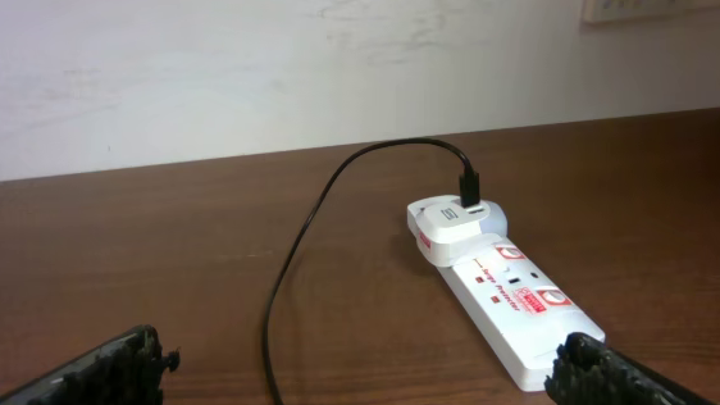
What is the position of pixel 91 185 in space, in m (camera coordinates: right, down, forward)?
(-0.380, -0.025, 0.589)

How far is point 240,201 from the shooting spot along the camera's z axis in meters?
0.507

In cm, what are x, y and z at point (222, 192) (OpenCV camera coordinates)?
(-17.5, -1.2, 53.1)

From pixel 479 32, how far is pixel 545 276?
36.4 centimetres

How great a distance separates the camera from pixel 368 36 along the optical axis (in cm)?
54.6

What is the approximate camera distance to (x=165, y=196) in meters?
0.536

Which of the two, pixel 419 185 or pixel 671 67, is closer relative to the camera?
pixel 419 185

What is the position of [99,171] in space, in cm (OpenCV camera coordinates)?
(-39.5, -4.8, 62.9)

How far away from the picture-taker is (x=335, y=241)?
16.44 inches

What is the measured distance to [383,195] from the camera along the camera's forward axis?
486mm

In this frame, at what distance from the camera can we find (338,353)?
0.301m

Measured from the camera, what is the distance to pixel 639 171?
47.9 centimetres

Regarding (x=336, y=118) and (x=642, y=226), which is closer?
(x=642, y=226)

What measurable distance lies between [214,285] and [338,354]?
14.5 centimetres

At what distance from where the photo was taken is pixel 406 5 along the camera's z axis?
20.79 inches

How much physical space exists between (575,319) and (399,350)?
0.121 metres

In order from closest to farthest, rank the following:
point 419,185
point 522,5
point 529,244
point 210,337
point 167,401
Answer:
point 167,401 → point 210,337 → point 529,244 → point 419,185 → point 522,5

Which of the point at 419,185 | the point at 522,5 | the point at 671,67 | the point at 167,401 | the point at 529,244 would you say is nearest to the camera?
the point at 167,401

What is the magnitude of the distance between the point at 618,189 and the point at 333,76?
0.376 m

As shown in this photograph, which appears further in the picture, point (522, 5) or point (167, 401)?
point (522, 5)

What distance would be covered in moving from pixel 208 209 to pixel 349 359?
0.287 metres

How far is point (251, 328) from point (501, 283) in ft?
0.640

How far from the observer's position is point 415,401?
0.862 feet
